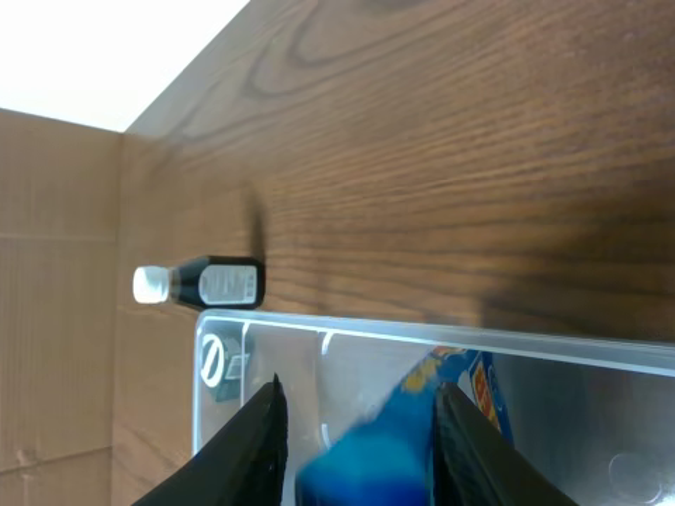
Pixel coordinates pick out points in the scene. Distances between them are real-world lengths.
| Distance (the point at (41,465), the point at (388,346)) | 77.4 centimeters |
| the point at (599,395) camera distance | 19.9 centimeters |
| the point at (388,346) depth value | 30.7 centimeters |
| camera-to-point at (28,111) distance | 80.0 centimeters |
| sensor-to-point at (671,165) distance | 18.5 centimeters |
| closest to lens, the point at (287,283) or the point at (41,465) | the point at (287,283) |
